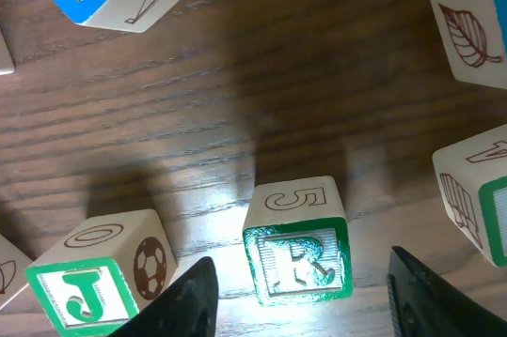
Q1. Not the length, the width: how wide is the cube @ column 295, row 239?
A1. It's about 3.0 centimeters across.

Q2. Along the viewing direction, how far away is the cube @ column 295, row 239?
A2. Roughly 8.8 centimeters.

